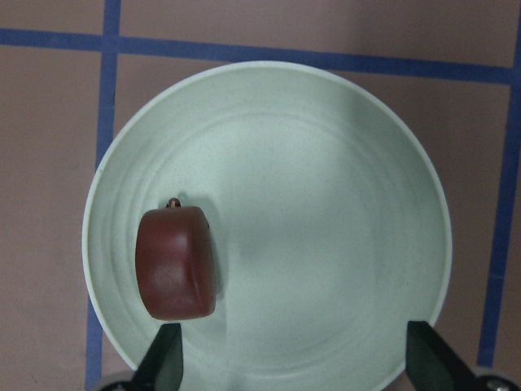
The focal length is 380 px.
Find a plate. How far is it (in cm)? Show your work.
Location: (315, 187)
Edge pixels: (83, 226), (449, 226)
Size in pixels = 449 - 83 = 366 px
Physical size ≈ 19.4 cm
Distance = focal length * physical size / size in pixels = 380 * 19.4 / 366 = 20.1 cm
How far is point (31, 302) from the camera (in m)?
0.234
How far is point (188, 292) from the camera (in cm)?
19.1
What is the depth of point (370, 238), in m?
0.220
